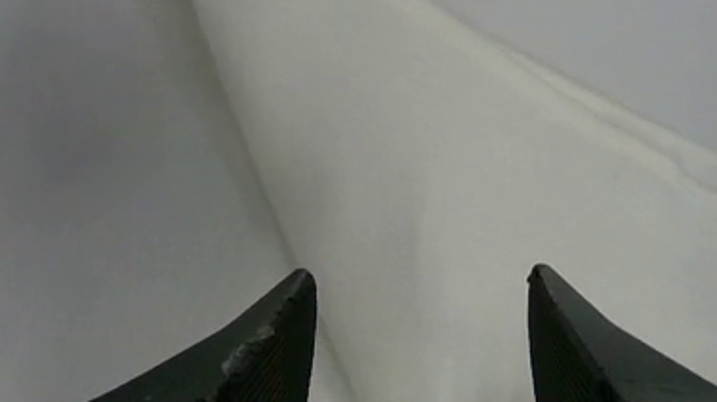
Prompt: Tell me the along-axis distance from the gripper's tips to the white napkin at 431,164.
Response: about 67 mm

